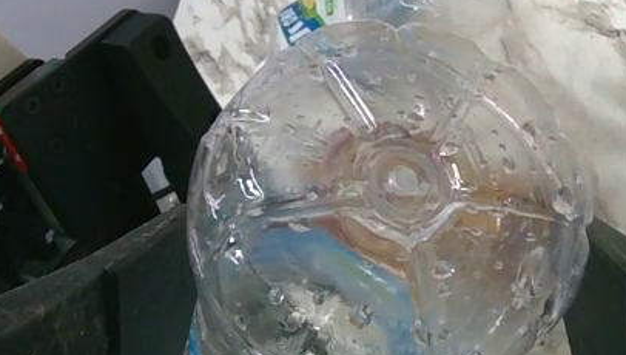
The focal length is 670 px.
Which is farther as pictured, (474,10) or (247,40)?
(247,40)

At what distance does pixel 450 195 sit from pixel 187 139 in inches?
5.28

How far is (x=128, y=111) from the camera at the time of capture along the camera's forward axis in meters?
0.230

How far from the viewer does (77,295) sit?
10.0 cm

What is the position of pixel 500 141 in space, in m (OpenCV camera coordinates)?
(0.032, -0.006, 0.112)

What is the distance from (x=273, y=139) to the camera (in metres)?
0.111

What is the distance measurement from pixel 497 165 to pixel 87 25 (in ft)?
2.245

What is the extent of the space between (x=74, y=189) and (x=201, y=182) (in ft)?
0.373

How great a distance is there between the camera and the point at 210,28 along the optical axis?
64.7 centimetres

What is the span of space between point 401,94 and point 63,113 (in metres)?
0.132

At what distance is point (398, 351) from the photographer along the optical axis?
0.111 metres

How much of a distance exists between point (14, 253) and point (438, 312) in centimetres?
15.2

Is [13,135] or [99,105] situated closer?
[13,135]

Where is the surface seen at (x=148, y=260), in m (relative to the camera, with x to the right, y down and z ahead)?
(-0.028, 0.014, 0.125)

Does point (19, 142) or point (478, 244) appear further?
point (19, 142)

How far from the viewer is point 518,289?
0.364ft

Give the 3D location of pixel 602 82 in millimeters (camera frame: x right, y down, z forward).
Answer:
(142, -46, 309)

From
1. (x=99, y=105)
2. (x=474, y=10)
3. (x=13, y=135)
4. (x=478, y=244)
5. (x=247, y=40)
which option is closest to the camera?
(x=478, y=244)

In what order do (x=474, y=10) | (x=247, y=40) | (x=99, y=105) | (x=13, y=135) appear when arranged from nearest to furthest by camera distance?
(x=13, y=135), (x=99, y=105), (x=474, y=10), (x=247, y=40)

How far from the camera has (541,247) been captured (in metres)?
0.111

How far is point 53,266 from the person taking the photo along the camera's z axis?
0.222 meters

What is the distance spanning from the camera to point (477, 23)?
14.25 inches
